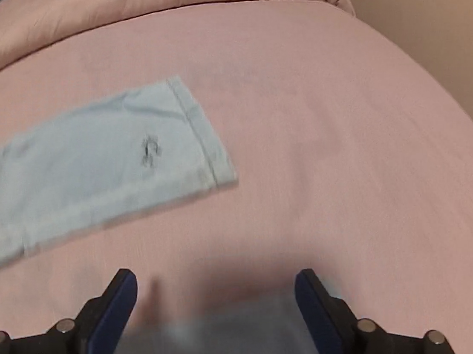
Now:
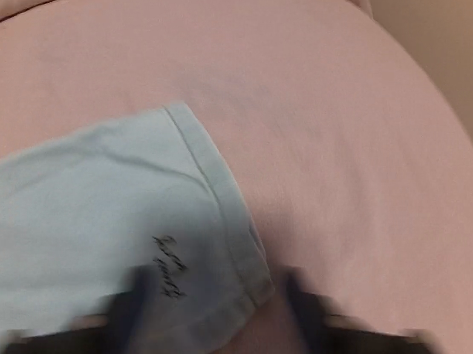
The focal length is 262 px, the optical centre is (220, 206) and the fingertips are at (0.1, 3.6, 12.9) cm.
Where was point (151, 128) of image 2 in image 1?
[156, 91]
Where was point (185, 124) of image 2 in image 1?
[177, 87]
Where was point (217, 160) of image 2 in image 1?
[196, 105]
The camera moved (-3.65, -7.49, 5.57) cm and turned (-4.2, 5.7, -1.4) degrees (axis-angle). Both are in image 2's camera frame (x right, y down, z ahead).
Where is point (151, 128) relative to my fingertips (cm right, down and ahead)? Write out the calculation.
Same point in image 1: (156, 91)
Lens distortion: too large to triangulate
Depth ~ 14.7 cm
Right of the camera ~ -4.1 cm
Down from the camera ~ -4.6 cm
Offset = (right, down, depth) - fingertips = (-4.1, -4.6, 14.7) - (0.1, 3.6, 12.9) = (-4.2, -8.2, 1.8) cm
Between the fingers? no
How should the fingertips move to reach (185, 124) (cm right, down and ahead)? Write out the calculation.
Same point in image 1: (177, 87)
Lens distortion: too large to triangulate
Depth ~ 15.1 cm
Right of the camera ~ -2.1 cm
Down from the camera ~ -4.9 cm
Offset = (right, down, depth) - fingertips = (-2.1, -4.9, 15.1) - (0.1, 3.6, 12.9) = (-2.2, -8.5, 2.2) cm
Between the fingers? no
